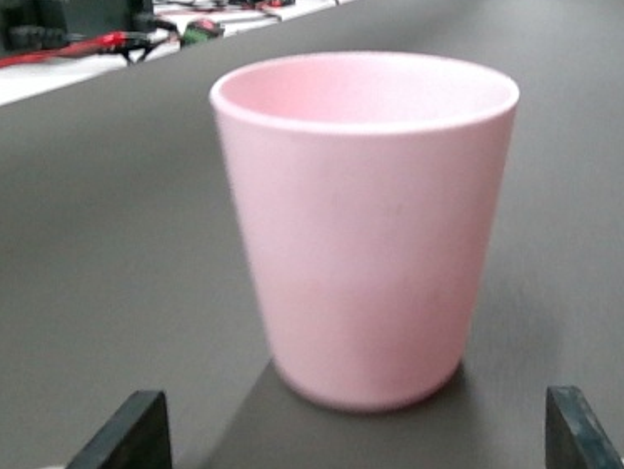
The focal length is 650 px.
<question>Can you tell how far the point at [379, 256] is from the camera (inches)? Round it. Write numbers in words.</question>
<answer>six inches</answer>
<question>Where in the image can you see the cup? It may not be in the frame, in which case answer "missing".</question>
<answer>[364, 222]</answer>
